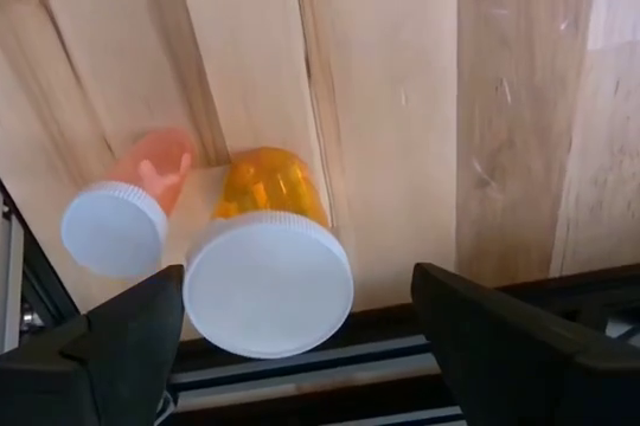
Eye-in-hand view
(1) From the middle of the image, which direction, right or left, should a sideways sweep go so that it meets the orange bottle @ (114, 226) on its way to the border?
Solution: left
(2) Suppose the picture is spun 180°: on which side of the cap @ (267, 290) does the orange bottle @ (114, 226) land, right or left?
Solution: right
